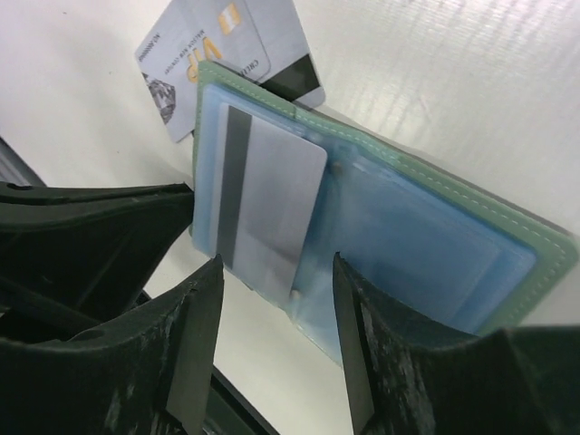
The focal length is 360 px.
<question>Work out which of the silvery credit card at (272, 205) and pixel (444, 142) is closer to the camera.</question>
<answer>pixel (444, 142)</answer>
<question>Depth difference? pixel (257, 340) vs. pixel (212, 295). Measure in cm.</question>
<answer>9.2 centimetres</answer>
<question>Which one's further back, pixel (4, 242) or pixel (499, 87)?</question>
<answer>pixel (4, 242)</answer>
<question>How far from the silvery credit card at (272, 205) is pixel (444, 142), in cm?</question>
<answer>7.6 centimetres</answer>
